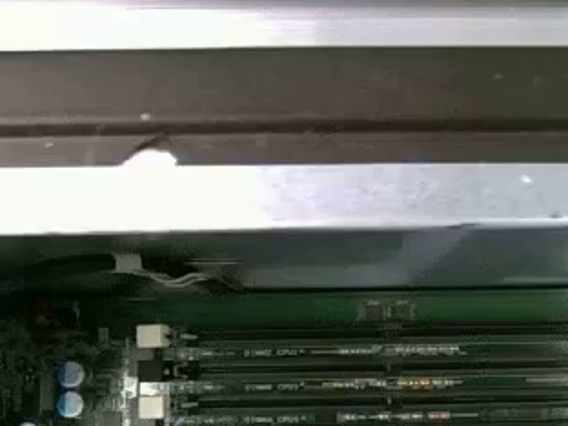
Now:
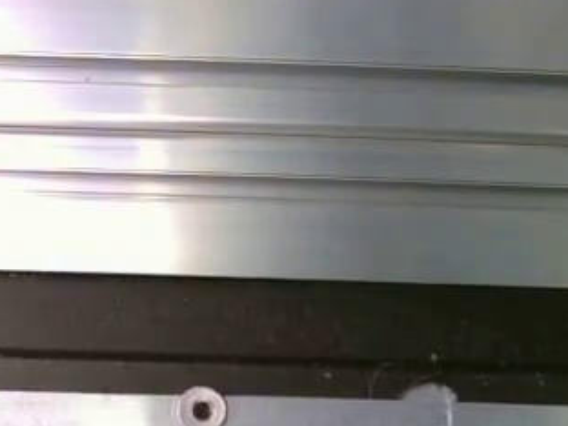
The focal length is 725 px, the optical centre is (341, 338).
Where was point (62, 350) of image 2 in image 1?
moved
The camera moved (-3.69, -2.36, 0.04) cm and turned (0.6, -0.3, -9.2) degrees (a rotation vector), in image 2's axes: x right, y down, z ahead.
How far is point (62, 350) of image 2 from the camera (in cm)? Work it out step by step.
Same point in image 1: it moved, so can't triangulate
Depth ≈ 7.2 cm
